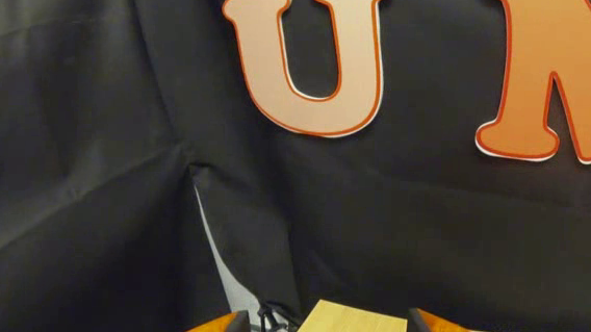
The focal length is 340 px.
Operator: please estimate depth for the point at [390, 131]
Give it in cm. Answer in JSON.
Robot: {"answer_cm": 52.6}
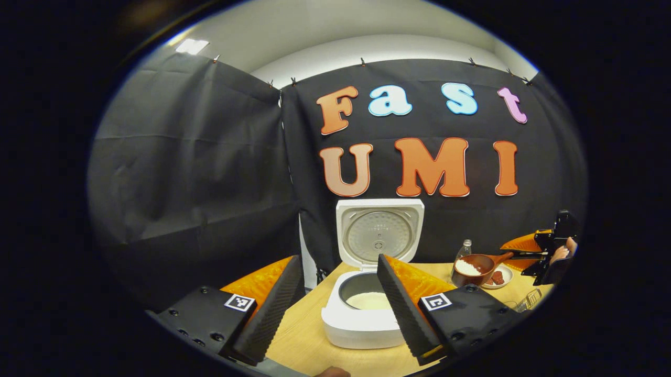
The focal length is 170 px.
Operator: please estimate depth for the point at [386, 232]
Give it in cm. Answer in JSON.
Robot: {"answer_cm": 46.2}
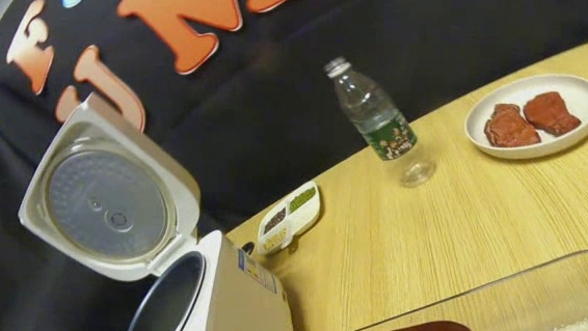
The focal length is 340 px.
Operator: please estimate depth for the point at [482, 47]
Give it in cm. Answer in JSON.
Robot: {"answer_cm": 54.0}
